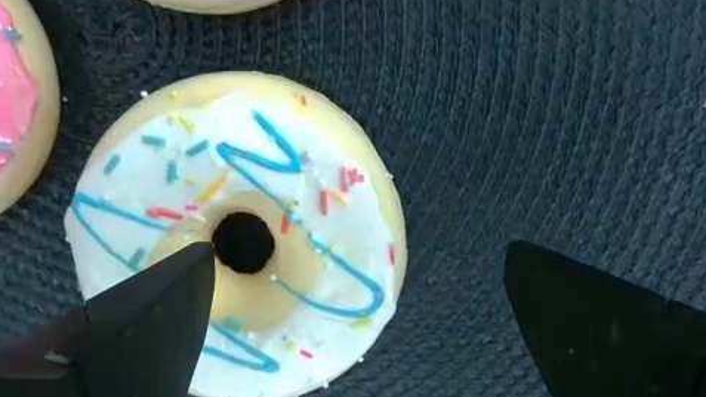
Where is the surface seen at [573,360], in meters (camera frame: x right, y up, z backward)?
(0.038, -0.028, -0.087)

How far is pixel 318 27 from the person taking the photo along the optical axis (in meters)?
0.122

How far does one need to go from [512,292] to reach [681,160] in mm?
64

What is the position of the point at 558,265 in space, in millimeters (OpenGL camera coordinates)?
(38, -13, -93)

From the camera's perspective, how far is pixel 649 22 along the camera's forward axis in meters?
0.123

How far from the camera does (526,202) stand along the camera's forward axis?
13.2 centimetres

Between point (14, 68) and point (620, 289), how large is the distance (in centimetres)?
13.0

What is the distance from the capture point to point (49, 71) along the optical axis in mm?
112

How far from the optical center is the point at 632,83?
0.413 feet

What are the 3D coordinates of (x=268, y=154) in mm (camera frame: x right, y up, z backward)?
(-17, 9, -95)

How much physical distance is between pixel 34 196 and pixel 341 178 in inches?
3.69

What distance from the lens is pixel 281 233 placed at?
0.100 m

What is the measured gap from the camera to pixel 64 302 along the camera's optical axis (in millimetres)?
137

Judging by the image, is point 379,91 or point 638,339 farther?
point 379,91

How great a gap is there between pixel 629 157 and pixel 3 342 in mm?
186

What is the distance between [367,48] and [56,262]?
0.107m

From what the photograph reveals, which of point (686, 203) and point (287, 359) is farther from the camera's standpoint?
point (686, 203)

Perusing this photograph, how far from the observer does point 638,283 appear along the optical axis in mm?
137

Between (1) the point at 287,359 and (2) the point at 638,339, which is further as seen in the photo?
(1) the point at 287,359

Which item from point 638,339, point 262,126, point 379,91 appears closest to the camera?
point 638,339

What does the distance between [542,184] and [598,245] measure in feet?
0.077

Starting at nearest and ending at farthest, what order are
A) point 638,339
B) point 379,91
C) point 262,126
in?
1. point 638,339
2. point 262,126
3. point 379,91

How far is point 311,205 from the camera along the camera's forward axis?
9.8cm
